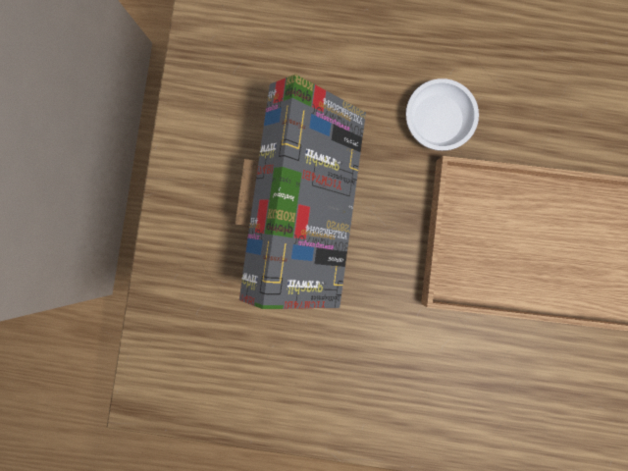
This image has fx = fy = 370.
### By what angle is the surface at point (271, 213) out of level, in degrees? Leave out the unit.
46

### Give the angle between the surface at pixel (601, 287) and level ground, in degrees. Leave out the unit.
0

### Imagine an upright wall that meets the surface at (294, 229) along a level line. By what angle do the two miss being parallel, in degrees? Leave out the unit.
47

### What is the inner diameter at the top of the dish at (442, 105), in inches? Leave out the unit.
2

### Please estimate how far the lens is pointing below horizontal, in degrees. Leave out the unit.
88

